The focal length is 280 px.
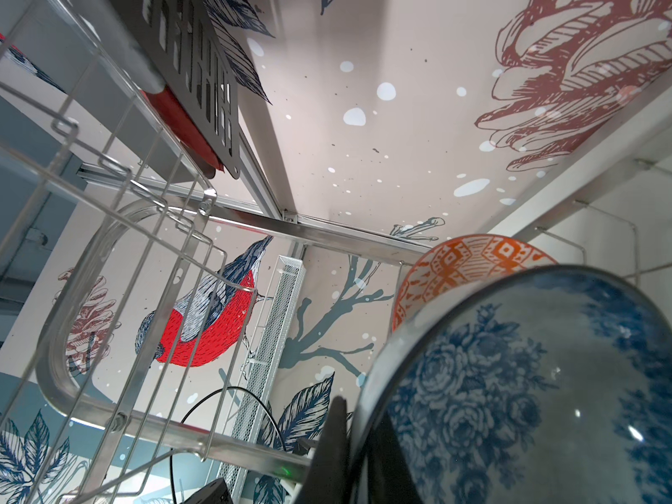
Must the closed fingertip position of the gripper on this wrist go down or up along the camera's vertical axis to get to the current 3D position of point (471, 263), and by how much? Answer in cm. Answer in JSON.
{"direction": "up", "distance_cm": 4.2}

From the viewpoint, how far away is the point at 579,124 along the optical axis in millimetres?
269

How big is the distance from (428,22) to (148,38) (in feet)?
0.72

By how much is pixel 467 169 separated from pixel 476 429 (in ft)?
1.15

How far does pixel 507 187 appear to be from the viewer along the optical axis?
1.276 ft

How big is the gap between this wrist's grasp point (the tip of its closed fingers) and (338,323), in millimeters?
581

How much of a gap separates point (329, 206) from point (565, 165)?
1.410 ft

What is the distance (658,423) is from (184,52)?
298 mm

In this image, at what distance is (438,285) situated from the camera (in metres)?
0.20

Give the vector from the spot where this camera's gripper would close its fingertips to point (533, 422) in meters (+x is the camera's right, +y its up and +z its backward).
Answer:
(0.077, -0.019, -0.020)

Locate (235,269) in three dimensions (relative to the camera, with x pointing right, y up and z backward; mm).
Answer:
(-243, -39, -714)

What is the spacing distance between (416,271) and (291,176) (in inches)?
16.83

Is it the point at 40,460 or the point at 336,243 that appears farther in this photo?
the point at 40,460

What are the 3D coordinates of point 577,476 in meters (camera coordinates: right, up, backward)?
(0.094, -0.082, -0.104)

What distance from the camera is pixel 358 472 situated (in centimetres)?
6.8

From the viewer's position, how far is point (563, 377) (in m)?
0.11

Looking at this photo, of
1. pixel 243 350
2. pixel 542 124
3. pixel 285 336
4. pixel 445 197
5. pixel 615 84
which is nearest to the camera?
pixel 615 84

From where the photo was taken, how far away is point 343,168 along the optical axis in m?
0.48

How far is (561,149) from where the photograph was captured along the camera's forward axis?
303 mm

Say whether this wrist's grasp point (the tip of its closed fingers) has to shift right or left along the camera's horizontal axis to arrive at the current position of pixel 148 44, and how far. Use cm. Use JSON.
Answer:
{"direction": "left", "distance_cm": 10.6}

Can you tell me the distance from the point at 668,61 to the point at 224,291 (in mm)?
761

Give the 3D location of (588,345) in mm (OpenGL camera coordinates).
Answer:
(93, -32, -97)

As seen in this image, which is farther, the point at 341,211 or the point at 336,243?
the point at 341,211

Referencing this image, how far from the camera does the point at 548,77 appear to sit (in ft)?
0.80

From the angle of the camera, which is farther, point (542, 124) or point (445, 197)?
point (445, 197)

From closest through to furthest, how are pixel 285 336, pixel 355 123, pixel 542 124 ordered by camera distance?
1. pixel 542 124
2. pixel 355 123
3. pixel 285 336

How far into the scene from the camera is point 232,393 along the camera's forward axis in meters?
0.64
